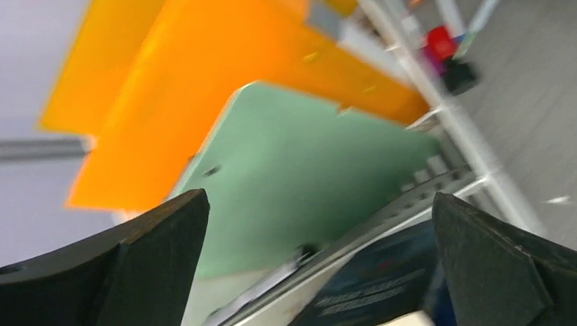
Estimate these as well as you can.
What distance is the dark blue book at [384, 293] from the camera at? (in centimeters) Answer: 34 cm
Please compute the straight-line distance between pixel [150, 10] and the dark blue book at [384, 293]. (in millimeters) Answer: 311 mm
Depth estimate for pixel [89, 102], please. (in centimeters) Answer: 36 cm
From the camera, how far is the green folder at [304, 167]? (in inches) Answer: 12 in
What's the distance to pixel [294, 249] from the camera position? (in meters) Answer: 0.43 m
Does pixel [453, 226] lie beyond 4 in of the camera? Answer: yes
